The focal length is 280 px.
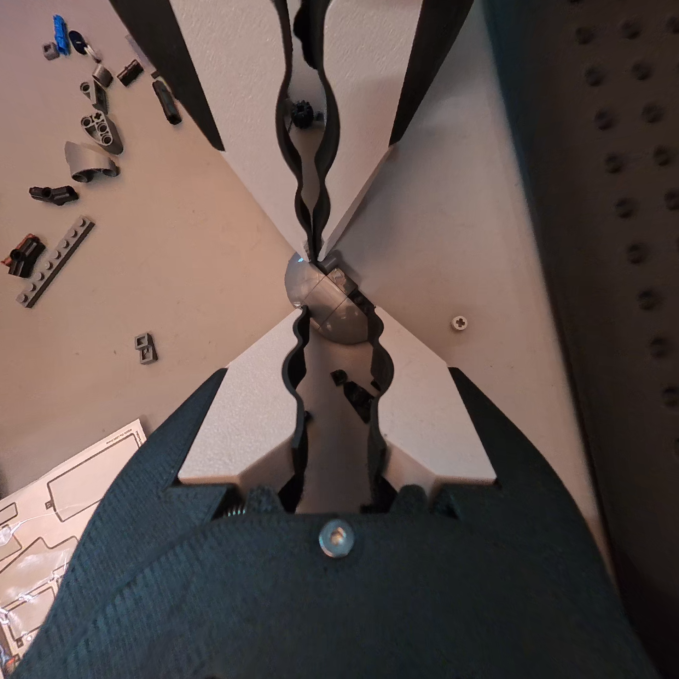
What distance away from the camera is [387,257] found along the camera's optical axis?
0.527 ft

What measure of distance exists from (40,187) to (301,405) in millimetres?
219

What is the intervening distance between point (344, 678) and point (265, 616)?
0.013 m

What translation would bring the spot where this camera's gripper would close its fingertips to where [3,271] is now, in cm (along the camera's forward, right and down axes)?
(2.4, -20.7, -2.7)

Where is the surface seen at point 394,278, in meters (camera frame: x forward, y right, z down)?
(0.160, 0.031, -0.034)

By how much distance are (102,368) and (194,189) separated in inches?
4.67

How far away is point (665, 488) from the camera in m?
0.125

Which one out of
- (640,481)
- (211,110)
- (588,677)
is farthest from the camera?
(640,481)

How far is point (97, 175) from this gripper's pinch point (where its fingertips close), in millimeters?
174

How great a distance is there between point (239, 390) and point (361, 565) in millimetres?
56

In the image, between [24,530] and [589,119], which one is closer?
[589,119]

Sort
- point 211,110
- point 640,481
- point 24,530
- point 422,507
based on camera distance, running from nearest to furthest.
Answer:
point 422,507, point 211,110, point 640,481, point 24,530

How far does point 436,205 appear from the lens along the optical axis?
16.1 cm

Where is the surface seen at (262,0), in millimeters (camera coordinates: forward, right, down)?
(67, -18, -80)

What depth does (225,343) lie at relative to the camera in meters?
0.164

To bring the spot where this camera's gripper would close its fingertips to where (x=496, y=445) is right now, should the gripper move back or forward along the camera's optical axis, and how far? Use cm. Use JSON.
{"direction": "back", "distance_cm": 8.3}

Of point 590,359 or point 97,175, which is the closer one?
point 590,359

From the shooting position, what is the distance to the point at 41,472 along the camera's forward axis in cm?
16.5

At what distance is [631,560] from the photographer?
13.2 cm

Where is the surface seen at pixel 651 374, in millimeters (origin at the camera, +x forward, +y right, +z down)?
(128, 140, 16)

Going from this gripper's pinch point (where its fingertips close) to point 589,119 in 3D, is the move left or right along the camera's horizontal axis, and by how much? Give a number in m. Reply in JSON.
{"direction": "right", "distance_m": 0.120}

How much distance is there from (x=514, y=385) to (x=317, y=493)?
0.121 metres

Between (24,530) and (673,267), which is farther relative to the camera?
(24,530)

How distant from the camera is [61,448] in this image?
0.542 feet

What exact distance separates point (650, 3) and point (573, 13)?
3.6 cm

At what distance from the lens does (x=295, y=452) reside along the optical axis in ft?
0.233

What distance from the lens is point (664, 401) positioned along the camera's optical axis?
126 mm
